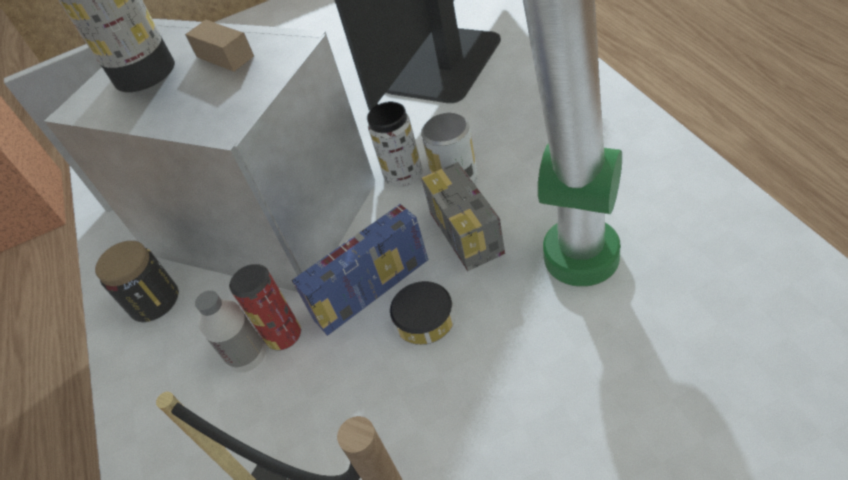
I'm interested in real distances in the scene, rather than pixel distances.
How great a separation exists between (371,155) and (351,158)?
139 millimetres

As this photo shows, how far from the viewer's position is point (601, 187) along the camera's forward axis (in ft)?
2.535

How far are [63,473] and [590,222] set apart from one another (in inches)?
62.95

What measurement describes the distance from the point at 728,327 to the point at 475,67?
2.193 feet

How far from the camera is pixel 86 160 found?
0.930 m

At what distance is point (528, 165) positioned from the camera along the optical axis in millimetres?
1075

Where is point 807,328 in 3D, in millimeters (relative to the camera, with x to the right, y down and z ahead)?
(461, 106, 807)

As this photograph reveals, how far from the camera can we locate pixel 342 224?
103.7cm

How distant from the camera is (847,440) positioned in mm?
716

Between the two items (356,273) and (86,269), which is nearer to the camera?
(356,273)

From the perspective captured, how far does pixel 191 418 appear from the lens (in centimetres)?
60.3

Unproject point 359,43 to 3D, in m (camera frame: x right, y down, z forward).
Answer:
(-0.098, -0.299, 1.020)

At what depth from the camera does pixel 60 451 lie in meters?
1.798

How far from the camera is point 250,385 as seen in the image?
90.1 cm

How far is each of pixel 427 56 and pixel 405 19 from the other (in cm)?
18.6

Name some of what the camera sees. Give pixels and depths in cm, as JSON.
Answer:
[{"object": "jar", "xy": [137, 281], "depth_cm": 94.4}, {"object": "box", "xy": [464, 216], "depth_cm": 92.1}]

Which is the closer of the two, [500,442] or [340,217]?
[500,442]

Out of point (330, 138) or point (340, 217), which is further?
point (340, 217)
